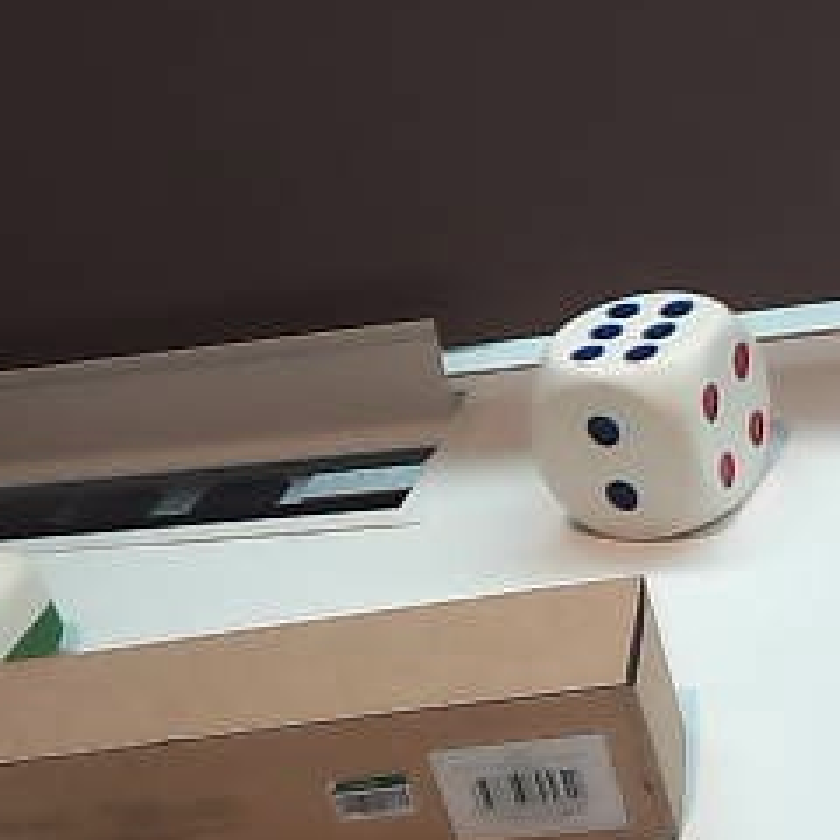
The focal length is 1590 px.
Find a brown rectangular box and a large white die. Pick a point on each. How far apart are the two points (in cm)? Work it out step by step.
Brown rectangular box: pixel (470, 729), depth ≈ 51.3 cm
Large white die: pixel (649, 425), depth ≈ 65.2 cm
Gap across the image ≈ 13.0 cm
Depth gap = 65.2 − 51.3 = 13.9 cm
Total distance = √(gap across the image² + depth gap²) = √(13.0² + 13.9²) = 19.0 cm
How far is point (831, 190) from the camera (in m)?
0.758
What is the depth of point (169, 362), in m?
0.861
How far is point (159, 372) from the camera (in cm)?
86.5
